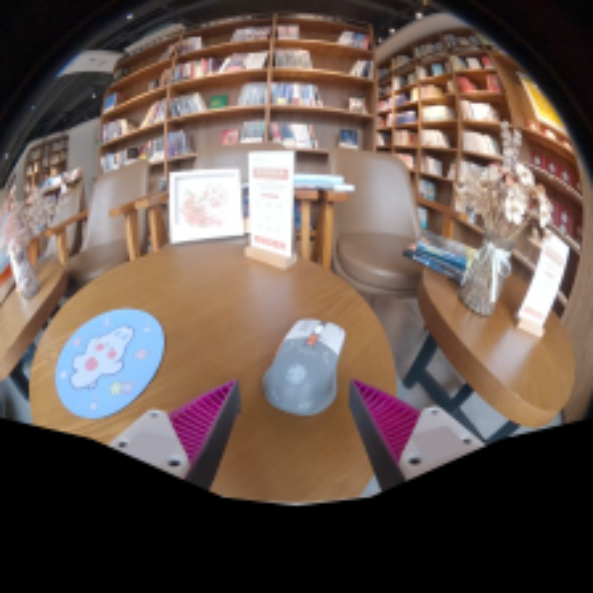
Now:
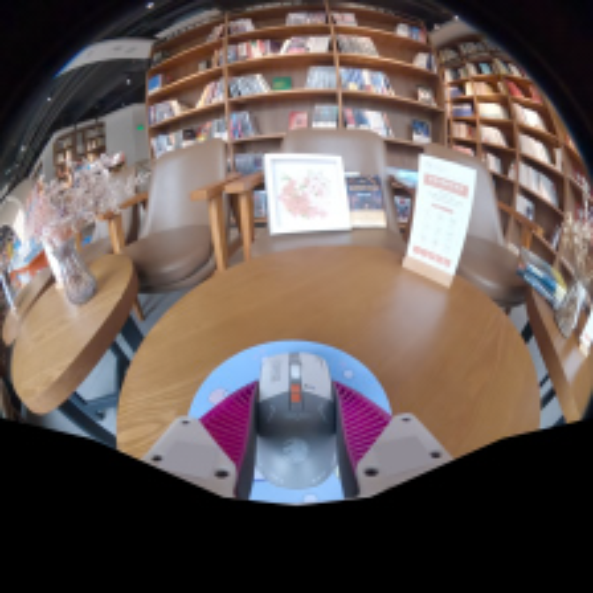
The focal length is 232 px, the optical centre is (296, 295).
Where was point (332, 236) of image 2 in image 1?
[223, 242]
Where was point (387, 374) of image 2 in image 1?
[174, 332]
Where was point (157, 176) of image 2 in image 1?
[96, 194]
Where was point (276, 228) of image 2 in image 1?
[176, 238]
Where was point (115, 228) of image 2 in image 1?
[60, 242]
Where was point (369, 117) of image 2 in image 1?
[295, 130]
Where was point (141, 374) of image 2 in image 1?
[49, 333]
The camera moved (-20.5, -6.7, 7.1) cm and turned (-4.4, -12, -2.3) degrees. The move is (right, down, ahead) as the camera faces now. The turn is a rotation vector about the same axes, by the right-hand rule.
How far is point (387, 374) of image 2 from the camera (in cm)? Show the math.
Same point in image 1: (174, 332)
Lens distortion: too large to triangulate
Estimated depth ~ 23.5 cm
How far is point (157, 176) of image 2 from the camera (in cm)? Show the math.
Same point in image 1: (96, 194)
Lens distortion: too large to triangulate
Estimated depth ~ 90.1 cm
